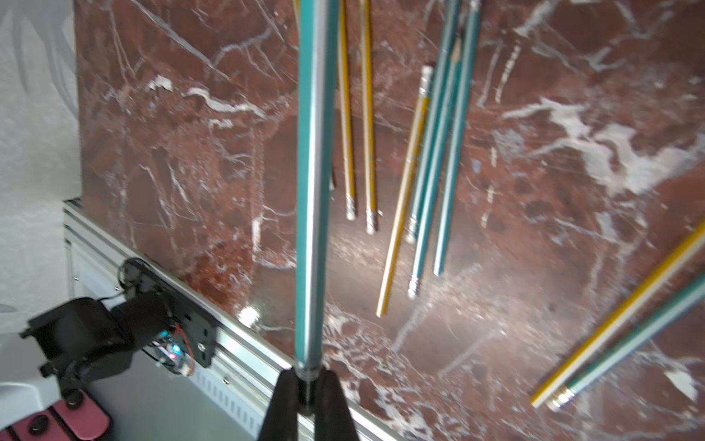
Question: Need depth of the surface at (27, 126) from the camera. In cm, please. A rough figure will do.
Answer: The camera is 45 cm from the surface at (27, 126).

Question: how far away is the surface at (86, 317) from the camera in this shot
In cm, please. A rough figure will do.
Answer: Its depth is about 33 cm.

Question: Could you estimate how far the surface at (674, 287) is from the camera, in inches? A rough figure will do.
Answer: About 8 in from the camera.

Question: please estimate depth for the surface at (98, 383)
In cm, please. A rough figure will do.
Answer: I'd say 60 cm.

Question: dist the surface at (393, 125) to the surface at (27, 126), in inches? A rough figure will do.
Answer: Best guess: 24 in.

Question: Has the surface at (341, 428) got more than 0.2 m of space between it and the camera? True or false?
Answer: false

